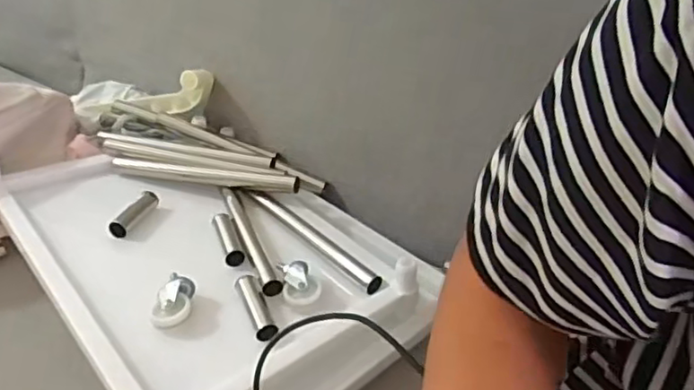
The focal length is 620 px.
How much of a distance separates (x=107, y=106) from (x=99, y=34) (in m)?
0.182

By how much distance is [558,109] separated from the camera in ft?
0.878

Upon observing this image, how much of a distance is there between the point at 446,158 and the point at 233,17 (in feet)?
1.046

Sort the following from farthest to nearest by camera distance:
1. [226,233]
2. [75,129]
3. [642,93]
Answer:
[75,129]
[226,233]
[642,93]

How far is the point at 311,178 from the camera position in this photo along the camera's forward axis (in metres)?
0.810

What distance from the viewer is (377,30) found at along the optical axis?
0.710 m

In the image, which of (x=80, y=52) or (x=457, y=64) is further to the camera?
(x=80, y=52)

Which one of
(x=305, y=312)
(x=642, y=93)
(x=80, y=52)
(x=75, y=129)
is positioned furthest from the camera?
(x=80, y=52)

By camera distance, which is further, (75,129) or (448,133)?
(75,129)

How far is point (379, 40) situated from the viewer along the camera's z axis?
0.716m

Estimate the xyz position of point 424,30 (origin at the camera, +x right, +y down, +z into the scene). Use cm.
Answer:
(8.7, -18.5, 69.8)

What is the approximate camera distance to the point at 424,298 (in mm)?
665

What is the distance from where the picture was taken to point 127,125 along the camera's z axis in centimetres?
85.6

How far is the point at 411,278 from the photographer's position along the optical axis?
60.8 centimetres

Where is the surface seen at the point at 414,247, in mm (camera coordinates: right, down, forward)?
(83, 65, 766)

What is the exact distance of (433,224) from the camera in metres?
0.761

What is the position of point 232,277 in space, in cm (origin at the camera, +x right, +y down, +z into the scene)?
(-11.9, 8.5, 64.0)

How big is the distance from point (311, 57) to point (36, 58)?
65.0 cm

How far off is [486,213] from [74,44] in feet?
3.136

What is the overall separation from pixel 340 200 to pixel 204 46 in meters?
0.279

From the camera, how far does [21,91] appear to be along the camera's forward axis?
0.783 metres

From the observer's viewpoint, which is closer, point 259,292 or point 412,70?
point 259,292

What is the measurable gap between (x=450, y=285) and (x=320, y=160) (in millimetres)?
451
